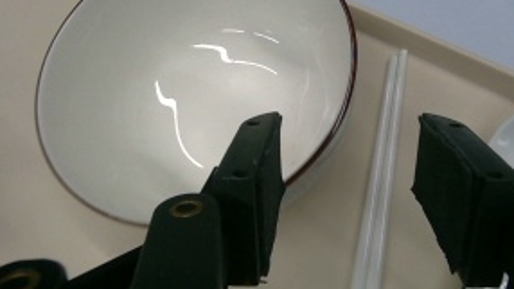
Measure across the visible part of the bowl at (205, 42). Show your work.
Actual size: about 12.1 cm
Edge pixels: (36, 113), (355, 35)
Size in pixels = sqrt((355 - 36)^2 + (113 - 35)^2) = 328 px
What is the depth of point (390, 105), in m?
0.19
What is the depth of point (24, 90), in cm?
22.2
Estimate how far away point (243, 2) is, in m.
0.17
